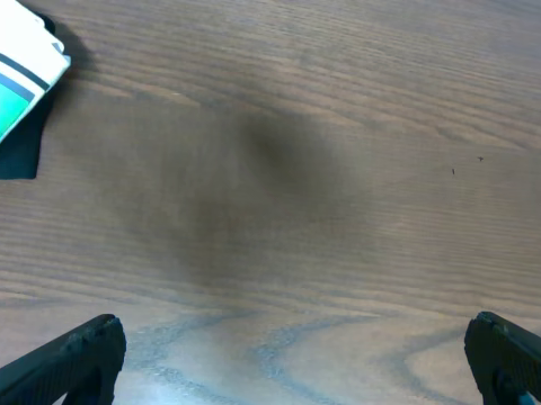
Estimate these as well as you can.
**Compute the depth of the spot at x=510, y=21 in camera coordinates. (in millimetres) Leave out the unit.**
426

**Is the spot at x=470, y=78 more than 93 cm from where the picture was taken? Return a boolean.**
false

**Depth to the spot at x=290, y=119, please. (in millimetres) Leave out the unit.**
352

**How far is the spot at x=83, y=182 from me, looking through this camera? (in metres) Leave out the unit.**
0.312

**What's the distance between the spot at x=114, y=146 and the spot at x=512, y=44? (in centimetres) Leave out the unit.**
45.7

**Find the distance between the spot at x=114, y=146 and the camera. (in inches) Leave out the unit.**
12.8

